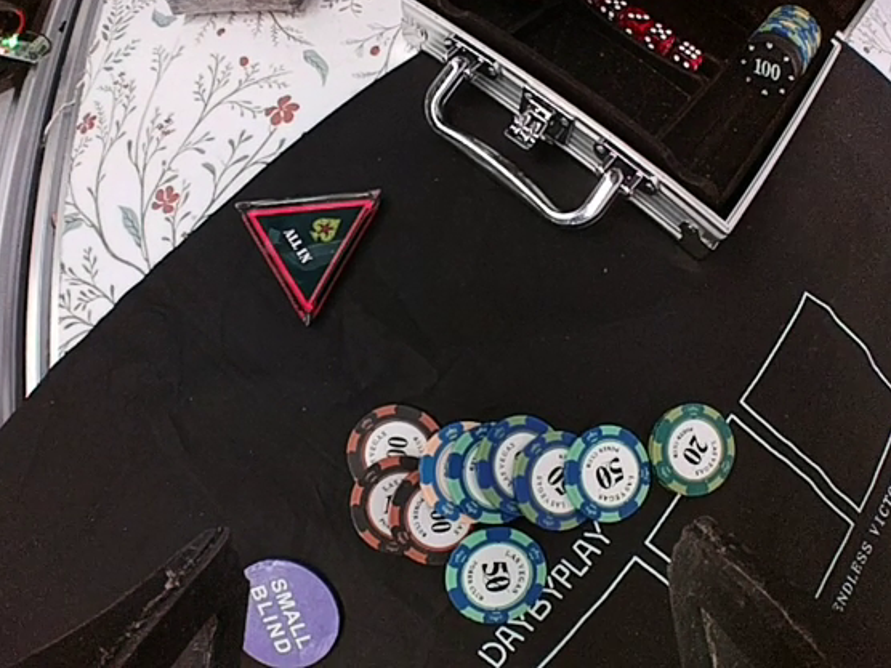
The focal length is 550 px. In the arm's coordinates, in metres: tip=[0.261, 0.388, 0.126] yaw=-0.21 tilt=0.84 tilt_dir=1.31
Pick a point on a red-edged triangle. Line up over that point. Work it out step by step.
Red-edged triangle: pixel (308, 236)
Spot straight below the gripper: (445, 530)
Error right in the image ≈ -0.059 m
Error up in the image ≈ 0.125 m
Image right, in the arm's axes = (cos(yaw), sin(yaw)) = (cos(-0.21), sin(-0.21)) = (0.978, -0.208)
Image up, in the arm's axes = (-sin(yaw), cos(yaw)) = (0.208, 0.978)
Move = error right · image right + error up · image up = -0.059 · (0.978, -0.208) + 0.125 · (0.208, 0.978) = (-0.032, 0.135) m
New position = tip + move = (0.261, 0.388) + (-0.032, 0.135) = (0.229, 0.523) m
Distance to move = √((-0.032)² + 0.135²) = 0.139 m
Lined up to begin with (within 0.02 m)? 0.139 ≥ 0.02, so no
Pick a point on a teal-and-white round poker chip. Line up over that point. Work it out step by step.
Teal-and-white round poker chip: pixel (606, 474)
Spot straight below the gripper: (445, 530)
Error right in the image ≈ 0.064 m
Error up in the image ≈ 0.019 m
Image right, in the arm's axes = (cos(yaw), sin(yaw)) = (cos(-0.21), sin(-0.21)) = (0.978, -0.208)
Image up, in the arm's axes = (-sin(yaw), cos(yaw)) = (0.208, 0.978)
Move = error right · image right + error up · image up = 0.064 · (0.978, -0.208) + 0.019 · (0.208, 0.978) = (0.067, 0.005) m
New position = tip + move = (0.261, 0.388) + (0.067, 0.005) = (0.328, 0.393) m
Distance to move = √(0.067² + 0.005²) = 0.067 m
Lined up to begin with (within 0.02 m)? 0.067 ≥ 0.02, so no
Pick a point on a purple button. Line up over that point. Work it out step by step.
Purple button: pixel (294, 620)
Spot straight below the gripper: (445, 530)
Error right in the image ≈ -0.060 m
Error up in the image ≈ -0.039 m
Image right, in the arm's axes = (cos(yaw), sin(yaw)) = (cos(-0.21), sin(-0.21)) = (0.978, -0.208)
Image up, in the arm's axes = (-sin(yaw), cos(yaw)) = (0.208, 0.978)
Move = error right · image right + error up · image up = -0.060 · (0.978, -0.208) + (-0.039) · (0.208, 0.978) = (-0.067, -0.026) m
New position = tip + move = (0.261, 0.388) + (-0.067, -0.026) = (0.194, 0.362) m
Distance to move = √((-0.067)² + (-0.026)²) = 0.072 m
Lined up to begin with (within 0.02 m)? 0.072 ≥ 0.02, so no
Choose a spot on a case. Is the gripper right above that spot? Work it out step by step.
Case: pixel (696, 140)
Spot straight below the gripper: (445, 530)
Error right in the image ≈ 0.134 m
Error up in the image ≈ 0.179 m
Image right, in the arm's axes = (cos(yaw), sin(yaw)) = (cos(-0.21), sin(-0.21)) = (0.978, -0.208)
Image up, in the arm's axes = (-sin(yaw), cos(yaw)) = (0.208, 0.978)
Move = error right · image right + error up · image up = 0.134 · (0.978, -0.208) + 0.179 · (0.208, 0.978) = (0.168, 0.147) m
New position = tip + move = (0.261, 0.388) + (0.168, 0.147) = (0.429, 0.535) m
Distance to move = √(0.168² + 0.147²) = 0.223 m
Lined up (within 0.02 m)? 0.223 ≥ 0.02, so no
